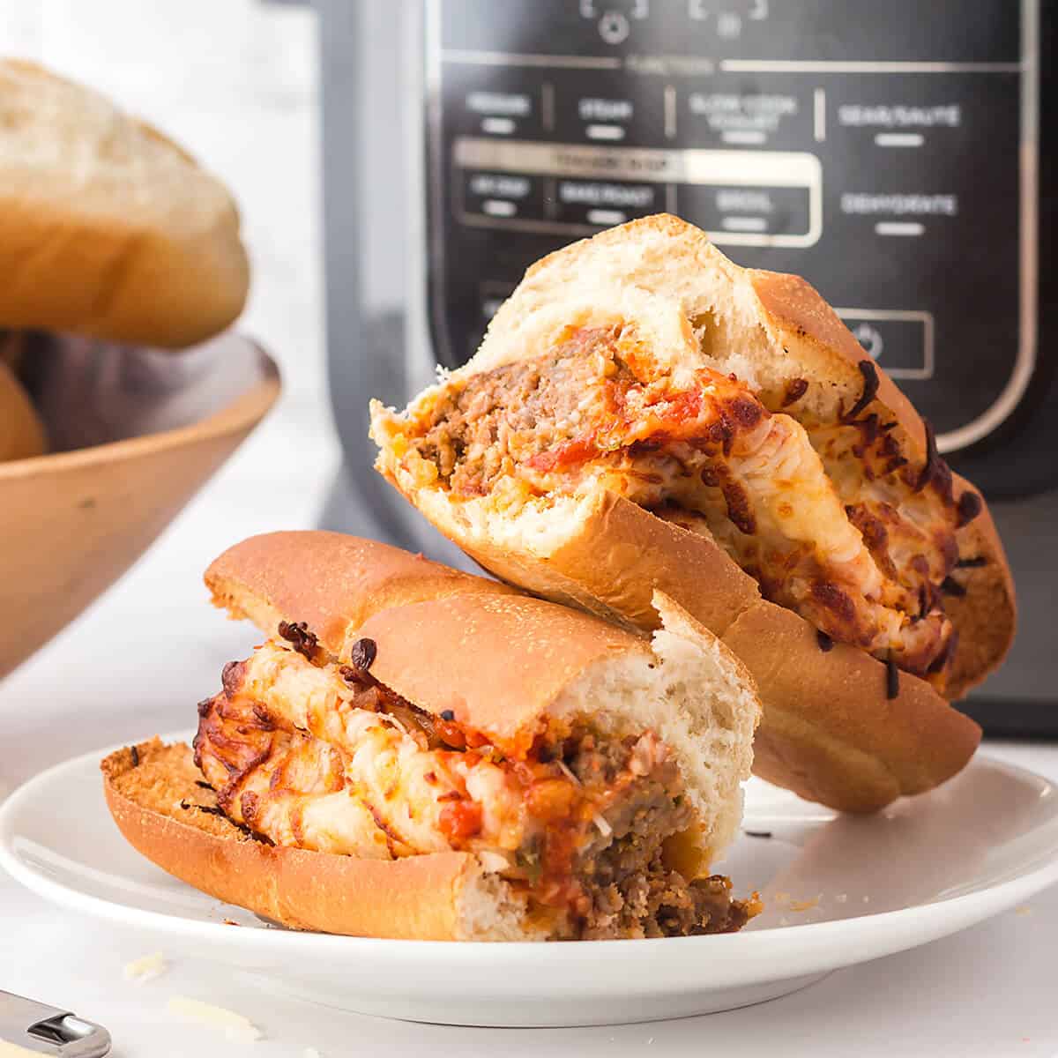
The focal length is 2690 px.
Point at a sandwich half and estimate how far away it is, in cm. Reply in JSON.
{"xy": [446, 760], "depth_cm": 41.8}
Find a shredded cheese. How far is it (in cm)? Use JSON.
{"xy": [215, 1017], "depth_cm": 42.6}
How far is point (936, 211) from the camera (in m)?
0.561
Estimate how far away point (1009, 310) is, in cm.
56.4
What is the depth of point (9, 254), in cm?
59.8
